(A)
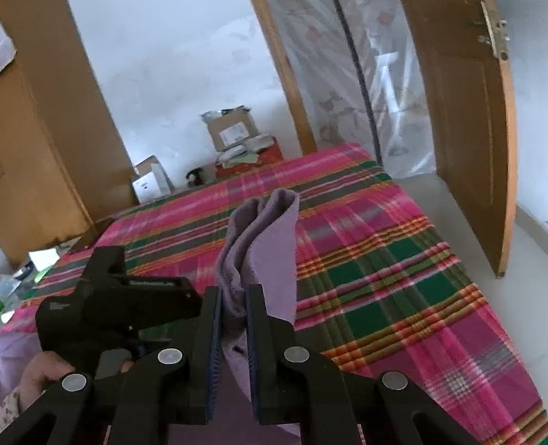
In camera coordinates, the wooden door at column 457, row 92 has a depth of four feet.
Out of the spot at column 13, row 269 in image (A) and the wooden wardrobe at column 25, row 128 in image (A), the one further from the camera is the spot at column 13, row 269 in image (A).
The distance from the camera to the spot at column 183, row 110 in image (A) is five feet.
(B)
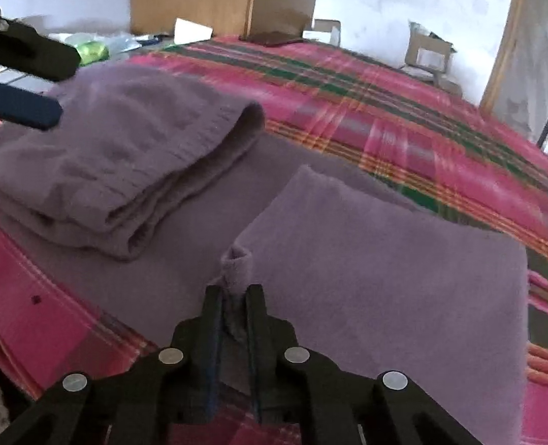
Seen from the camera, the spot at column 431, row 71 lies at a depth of four feet.
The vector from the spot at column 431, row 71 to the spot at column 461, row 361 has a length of four feet.
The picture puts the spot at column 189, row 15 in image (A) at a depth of four feet.
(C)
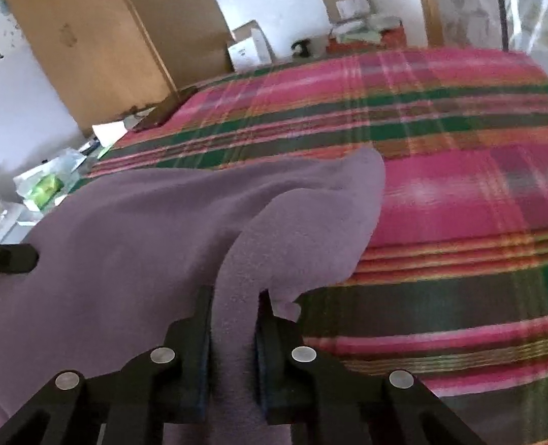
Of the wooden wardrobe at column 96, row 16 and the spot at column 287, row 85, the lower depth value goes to the spot at column 287, row 85.
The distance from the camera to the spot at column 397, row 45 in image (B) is four feet.
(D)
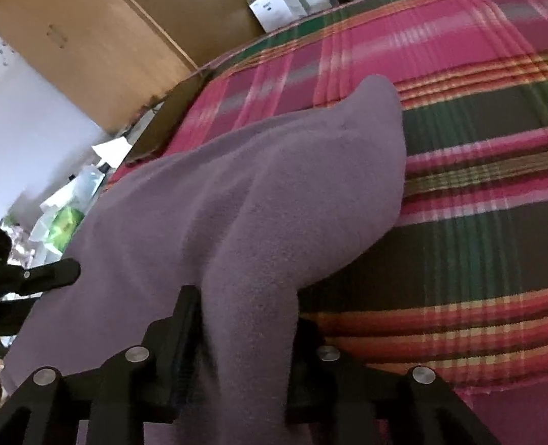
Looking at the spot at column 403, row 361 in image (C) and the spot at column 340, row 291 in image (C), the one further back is the spot at column 340, row 291 in image (C).
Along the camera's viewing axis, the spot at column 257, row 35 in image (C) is four feet out.
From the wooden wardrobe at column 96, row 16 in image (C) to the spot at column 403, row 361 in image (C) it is five feet.
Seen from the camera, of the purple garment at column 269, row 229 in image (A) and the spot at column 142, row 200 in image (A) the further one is the spot at column 142, row 200 in image (A).
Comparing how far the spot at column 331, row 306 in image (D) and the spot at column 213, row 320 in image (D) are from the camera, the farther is the spot at column 331, row 306 in image (D).
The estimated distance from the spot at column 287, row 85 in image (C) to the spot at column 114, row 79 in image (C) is three feet.
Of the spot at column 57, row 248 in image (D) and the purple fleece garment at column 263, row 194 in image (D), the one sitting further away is the spot at column 57, row 248 in image (D).
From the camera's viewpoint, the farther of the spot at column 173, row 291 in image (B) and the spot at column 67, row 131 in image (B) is the spot at column 67, row 131 in image (B).
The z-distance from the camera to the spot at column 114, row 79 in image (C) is four feet.
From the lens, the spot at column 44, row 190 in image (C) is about three feet away.
